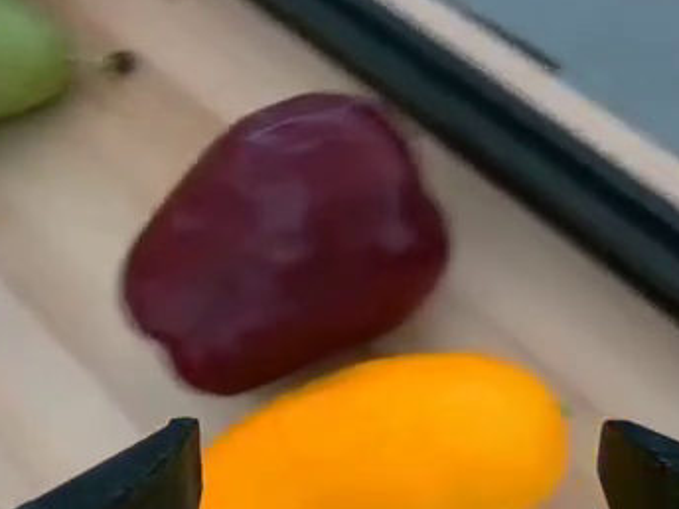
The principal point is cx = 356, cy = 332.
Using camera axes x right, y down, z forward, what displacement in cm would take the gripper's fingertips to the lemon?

(-0.8, 1.4, 2.4)

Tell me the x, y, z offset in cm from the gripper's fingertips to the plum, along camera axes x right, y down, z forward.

(-2.5, -3.8, 3.3)

